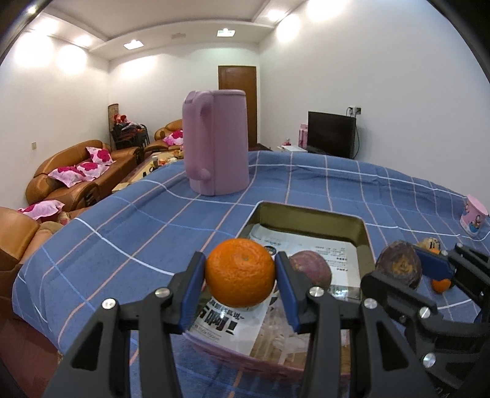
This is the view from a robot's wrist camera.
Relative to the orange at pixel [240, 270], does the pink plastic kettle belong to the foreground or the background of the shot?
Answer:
The background
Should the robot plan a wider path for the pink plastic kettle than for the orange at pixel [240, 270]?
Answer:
Yes
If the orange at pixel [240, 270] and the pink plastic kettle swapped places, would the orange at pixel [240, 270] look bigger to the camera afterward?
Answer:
No
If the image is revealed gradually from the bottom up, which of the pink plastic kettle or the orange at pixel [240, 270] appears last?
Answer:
The pink plastic kettle
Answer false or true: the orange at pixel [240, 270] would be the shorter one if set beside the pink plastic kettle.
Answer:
True
